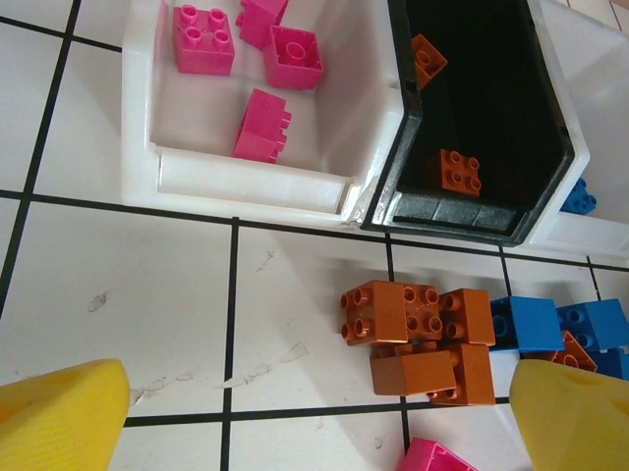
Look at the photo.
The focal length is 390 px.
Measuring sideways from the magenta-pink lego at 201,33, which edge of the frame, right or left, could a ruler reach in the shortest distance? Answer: Left
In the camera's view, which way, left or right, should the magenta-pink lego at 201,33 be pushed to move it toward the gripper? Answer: Right
